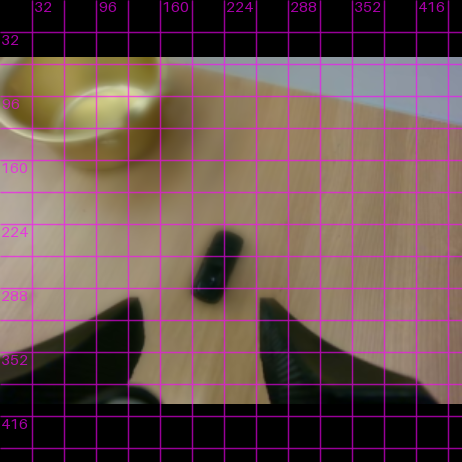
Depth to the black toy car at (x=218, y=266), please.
240 millimetres
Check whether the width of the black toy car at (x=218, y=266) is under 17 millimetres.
no
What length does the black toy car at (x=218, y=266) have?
67 millimetres
